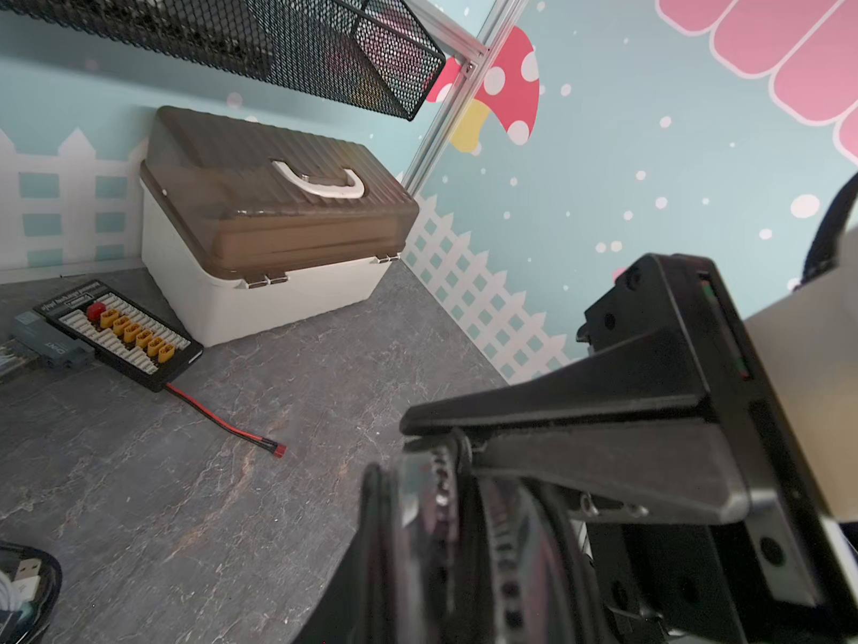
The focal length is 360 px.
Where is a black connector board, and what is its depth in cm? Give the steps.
Pixel: (150, 352)
Edge pixels: (100, 359), (135, 302)
Span in the image = sqrt((135 - 100)^2 + (359 - 302)^2) = 67 px
Physical span ≈ 7.2 cm
Depth = focal length * physical span / span in the image = 360 * 7.2 / 67 = 38.7 cm
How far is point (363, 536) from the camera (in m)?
0.07
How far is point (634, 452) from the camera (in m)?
0.09
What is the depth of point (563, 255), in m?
0.72
